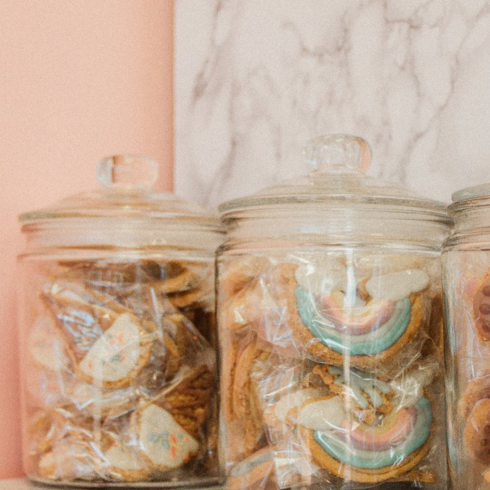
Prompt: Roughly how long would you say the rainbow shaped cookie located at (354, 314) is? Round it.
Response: close to 9 centimeters

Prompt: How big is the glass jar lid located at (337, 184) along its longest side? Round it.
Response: 16 centimeters, roughly.

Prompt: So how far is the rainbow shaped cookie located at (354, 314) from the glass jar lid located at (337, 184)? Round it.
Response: roughly 11 centimeters

